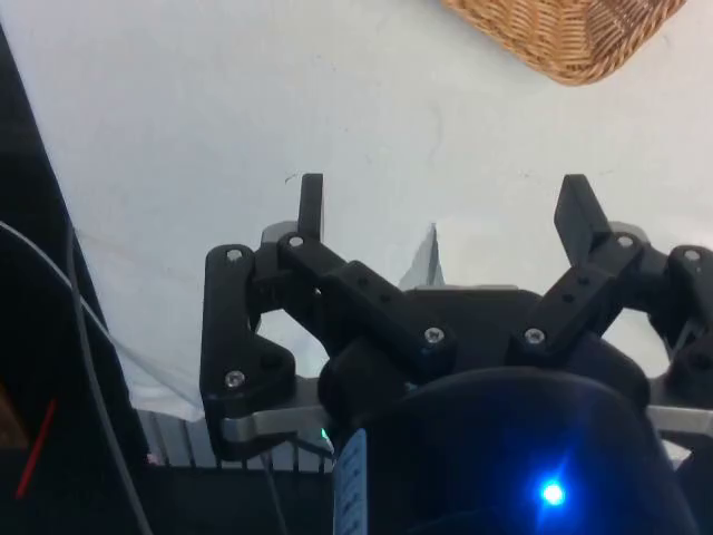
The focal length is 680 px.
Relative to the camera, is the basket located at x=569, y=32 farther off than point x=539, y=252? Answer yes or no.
no

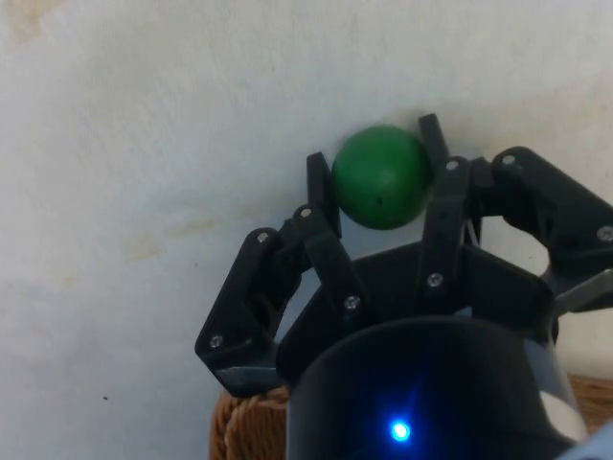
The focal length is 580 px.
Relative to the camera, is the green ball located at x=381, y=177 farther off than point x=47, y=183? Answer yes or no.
no

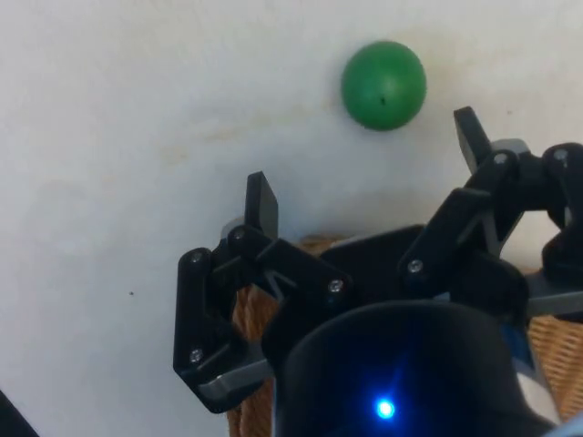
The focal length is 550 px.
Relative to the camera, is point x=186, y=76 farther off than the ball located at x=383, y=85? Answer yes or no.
yes

